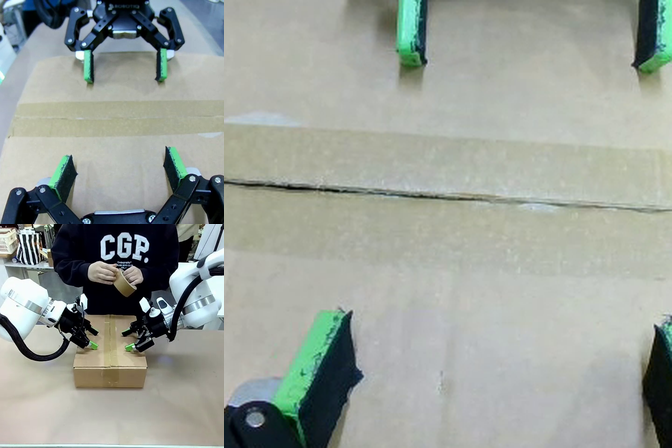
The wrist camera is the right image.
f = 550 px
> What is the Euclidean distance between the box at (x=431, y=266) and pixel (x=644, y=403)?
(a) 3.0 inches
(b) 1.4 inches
a
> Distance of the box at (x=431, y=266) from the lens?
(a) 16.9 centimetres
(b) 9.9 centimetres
a
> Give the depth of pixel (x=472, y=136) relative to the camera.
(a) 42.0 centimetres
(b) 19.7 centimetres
b
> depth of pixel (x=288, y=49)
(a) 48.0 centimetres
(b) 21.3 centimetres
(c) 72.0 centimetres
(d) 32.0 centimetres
b
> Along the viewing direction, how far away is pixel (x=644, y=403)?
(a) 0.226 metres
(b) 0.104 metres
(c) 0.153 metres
c
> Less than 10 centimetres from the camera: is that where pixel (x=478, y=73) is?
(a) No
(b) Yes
a
